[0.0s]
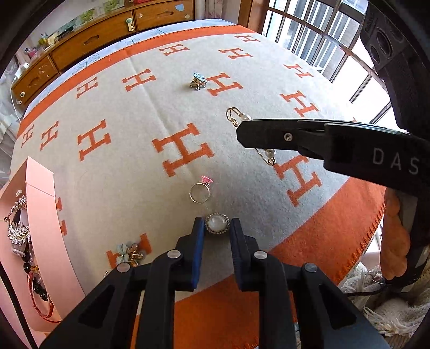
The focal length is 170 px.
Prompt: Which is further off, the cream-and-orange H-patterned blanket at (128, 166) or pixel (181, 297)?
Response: The cream-and-orange H-patterned blanket at (128, 166)

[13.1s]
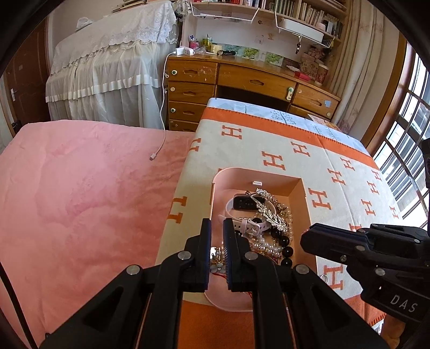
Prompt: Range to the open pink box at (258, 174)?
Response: 0.229 m

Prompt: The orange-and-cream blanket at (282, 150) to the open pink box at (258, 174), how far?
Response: 0.162 m

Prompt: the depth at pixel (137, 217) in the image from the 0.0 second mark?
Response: 0.128 m

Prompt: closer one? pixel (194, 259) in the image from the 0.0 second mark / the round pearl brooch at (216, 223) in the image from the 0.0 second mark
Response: Pixel (194, 259) in the image from the 0.0 second mark

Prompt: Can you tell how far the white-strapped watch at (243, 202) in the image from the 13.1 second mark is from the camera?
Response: 0.225 m

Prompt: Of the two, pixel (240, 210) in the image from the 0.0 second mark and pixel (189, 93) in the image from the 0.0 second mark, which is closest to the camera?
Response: Pixel (240, 210) in the image from the 0.0 second mark

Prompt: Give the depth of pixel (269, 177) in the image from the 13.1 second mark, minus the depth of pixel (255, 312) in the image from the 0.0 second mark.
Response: 0.127 m

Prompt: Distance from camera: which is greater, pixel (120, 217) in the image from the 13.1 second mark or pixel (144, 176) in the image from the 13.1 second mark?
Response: Pixel (144, 176) in the image from the 13.1 second mark

